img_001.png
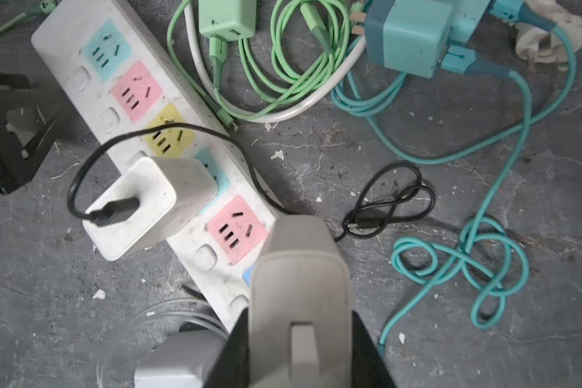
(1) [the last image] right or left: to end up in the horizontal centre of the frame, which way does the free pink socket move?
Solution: right
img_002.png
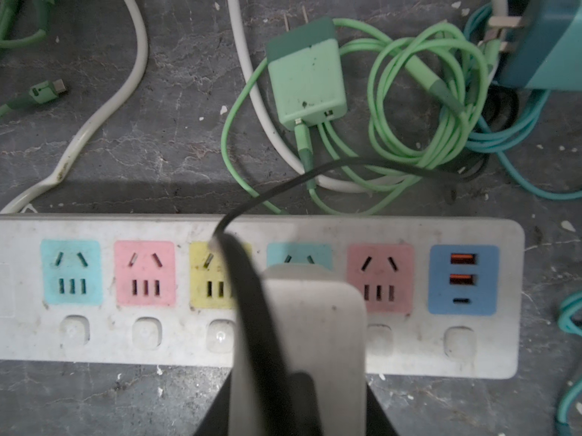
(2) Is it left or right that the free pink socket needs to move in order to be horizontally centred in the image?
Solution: left
